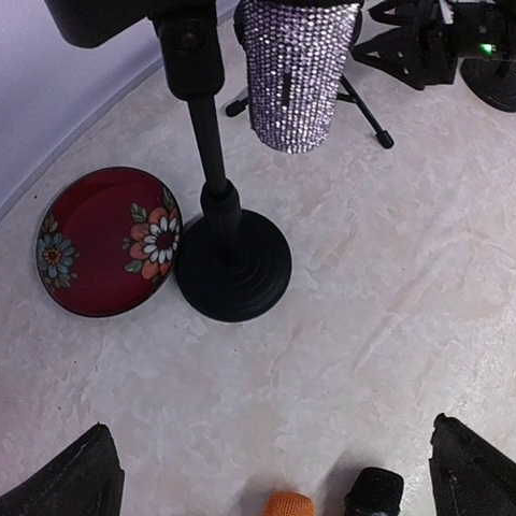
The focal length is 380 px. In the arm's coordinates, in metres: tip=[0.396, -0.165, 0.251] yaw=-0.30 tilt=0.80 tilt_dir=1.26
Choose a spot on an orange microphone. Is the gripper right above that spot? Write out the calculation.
Orange microphone: at (296, 500)
Spot straight below the gripper: (270, 407)
Gap right in the picture ≈ 0.019 m
Gap up in the picture ≈ -0.080 m
Picture right, in the arm's axes = (cos(yaw), sin(yaw)) = (cos(-0.30), sin(-0.30)) = (0.955, -0.296)
Picture up, in the arm's axes = (-sin(yaw), cos(yaw)) = (0.296, 0.955)
Move = gap right · picture right + gap up · picture up = 0.019 · (0.955, -0.296) + (-0.080) · (0.296, 0.955) = (-0.006, -0.082) m
Target = tip + move = (0.396, -0.165) + (-0.006, -0.082) = (0.390, -0.247) m
Distance to move = √((-0.006)² + (-0.082)²) = 0.082 m
Lined up (within 0.02 m)? 0.082 ≥ 0.02, so no
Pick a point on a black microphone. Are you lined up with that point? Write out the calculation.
Black microphone: at (374, 495)
Spot straight below the gripper: (270, 407)
Gap right in the picture ≈ 0.083 m
Gap up in the picture ≈ -0.079 m
Picture right, in the arm's axes = (cos(yaw), sin(yaw)) = (cos(-0.30), sin(-0.30)) = (0.955, -0.296)
Picture up, in the arm's axes = (-sin(yaw), cos(yaw)) = (0.296, 0.955)
Move = gap right · picture right + gap up · picture up = 0.083 · (0.955, -0.296) + (-0.079) · (0.296, 0.955) = (0.056, -0.100) m
Target = tip + move = (0.396, -0.165) + (0.056, -0.100) = (0.452, -0.265) m
Distance to move = √(0.056² + (-0.100)²) = 0.115 m
Lined up (within 0.02 m)? 0.115 ≥ 0.02, so no
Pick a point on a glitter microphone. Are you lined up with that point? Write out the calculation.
Glitter microphone: at (296, 42)
Spot straight below the gripper: (270, 407)
Gap right in the picture ≈ 0.009 m
Gap up in the picture ≈ 0.118 m
Picture right, in the arm's axes = (cos(yaw), sin(yaw)) = (cos(-0.30), sin(-0.30)) = (0.955, -0.296)
Picture up, in the arm's axes = (-sin(yaw), cos(yaw)) = (0.296, 0.955)
Move = gap right · picture right + gap up · picture up = 0.009 · (0.955, -0.296) + 0.118 · (0.296, 0.955) = (0.044, 0.110) m
Target = tip + move = (0.396, -0.165) + (0.044, 0.110) = (0.440, -0.055) m
Distance to move = √(0.044² + 0.110²) = 0.118 m
Lined up (within 0.02 m)? 0.118 ≥ 0.02, so no
